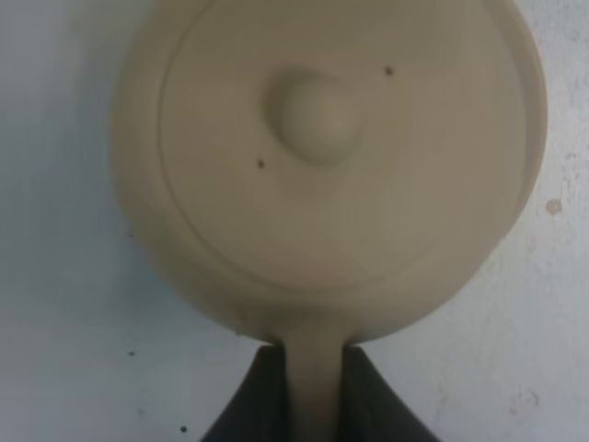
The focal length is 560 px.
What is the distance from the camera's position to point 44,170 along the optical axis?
7.03 inches

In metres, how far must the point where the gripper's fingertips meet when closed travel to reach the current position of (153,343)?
0.091

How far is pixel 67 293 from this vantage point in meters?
0.191

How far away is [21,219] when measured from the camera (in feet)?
0.601

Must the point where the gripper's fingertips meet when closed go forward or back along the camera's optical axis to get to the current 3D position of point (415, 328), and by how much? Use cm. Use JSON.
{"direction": "forward", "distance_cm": 7.1}

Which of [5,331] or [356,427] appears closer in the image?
[356,427]

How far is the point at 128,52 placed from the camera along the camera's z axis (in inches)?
6.26

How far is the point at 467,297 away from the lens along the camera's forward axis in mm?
191

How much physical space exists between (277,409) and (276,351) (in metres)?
0.021

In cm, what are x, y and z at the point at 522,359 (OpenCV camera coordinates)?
(7.8, 4.7, 19.7)

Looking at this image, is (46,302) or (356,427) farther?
(46,302)

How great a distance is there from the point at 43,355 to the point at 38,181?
6.2 centimetres

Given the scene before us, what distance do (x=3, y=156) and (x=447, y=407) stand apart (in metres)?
0.173

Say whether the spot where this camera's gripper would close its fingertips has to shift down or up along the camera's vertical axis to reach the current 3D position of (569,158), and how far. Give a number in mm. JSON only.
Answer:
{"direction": "up", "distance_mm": 51}

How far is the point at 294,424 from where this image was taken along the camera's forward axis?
0.101 metres

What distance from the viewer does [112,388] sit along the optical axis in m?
0.201

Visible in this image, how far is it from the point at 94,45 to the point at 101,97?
1.5cm

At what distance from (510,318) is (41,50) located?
17.3 cm

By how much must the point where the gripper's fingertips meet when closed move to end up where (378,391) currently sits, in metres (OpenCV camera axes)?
(0.010, -0.001, -0.026)

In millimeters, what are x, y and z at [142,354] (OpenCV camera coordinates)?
(-55, 45, 197)

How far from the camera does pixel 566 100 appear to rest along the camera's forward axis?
0.566 ft

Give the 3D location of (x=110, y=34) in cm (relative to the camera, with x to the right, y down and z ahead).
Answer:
(-5.6, -5.7, 16.7)

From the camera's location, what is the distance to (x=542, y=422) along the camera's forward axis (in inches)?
8.04

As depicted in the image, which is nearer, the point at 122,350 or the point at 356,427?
the point at 356,427
